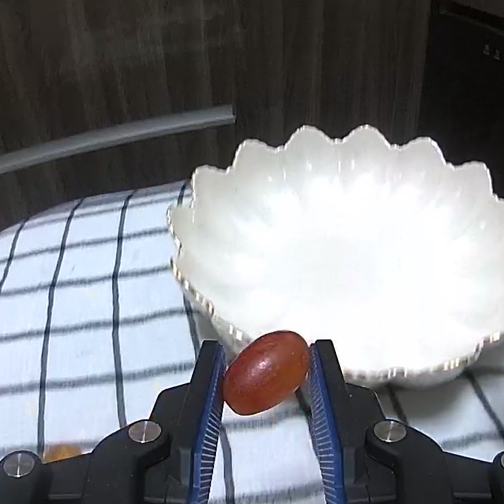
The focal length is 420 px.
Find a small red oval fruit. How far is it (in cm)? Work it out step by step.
Location: (265, 374)
Opposite edges: (228, 405), (304, 340)
Span in the image = sqrt((304 - 228)**2 + (405 - 340)**2) = 100 px
Actual span ~ 2.9 cm
Depth = focal length * actual span / span in the image = 420 * 2.9 / 100 = 12.2 cm
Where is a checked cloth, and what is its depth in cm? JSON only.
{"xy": [55, 334], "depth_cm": 30.7}
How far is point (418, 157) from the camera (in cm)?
38.8
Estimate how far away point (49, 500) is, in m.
0.06
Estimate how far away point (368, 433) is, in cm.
7.6
